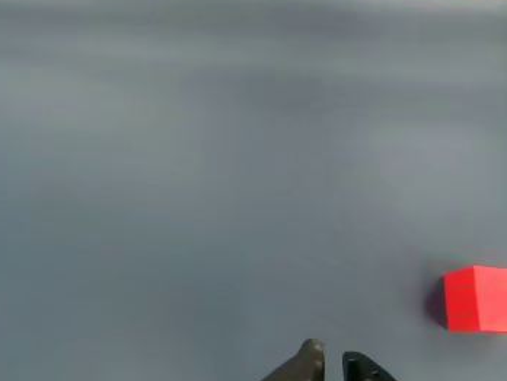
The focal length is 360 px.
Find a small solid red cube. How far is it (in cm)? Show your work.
Position in the image: (496, 301)
Edge pixels: (493, 331), (496, 267)
Size in the image = √((496 − 493)² + (331 − 267)²) = 64 px
Real size ≈ 3.3 cm
Depth = focal length × real size ÷ size in the image = 360 × 3.3 ÷ 64 = 18.6 cm
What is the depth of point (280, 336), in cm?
21.0
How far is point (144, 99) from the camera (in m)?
0.236
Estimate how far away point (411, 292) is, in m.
0.219
